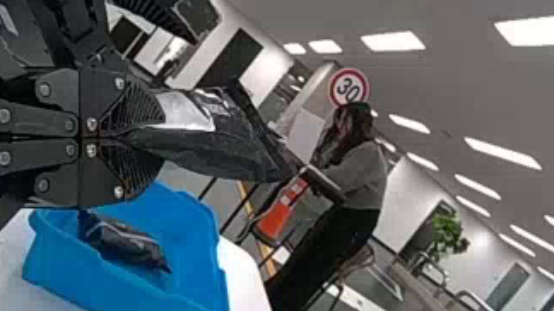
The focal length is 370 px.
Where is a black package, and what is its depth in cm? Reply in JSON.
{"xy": [125, 245], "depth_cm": 48.0}
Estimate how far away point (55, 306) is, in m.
0.37
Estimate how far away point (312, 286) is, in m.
2.14
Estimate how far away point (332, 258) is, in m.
2.11
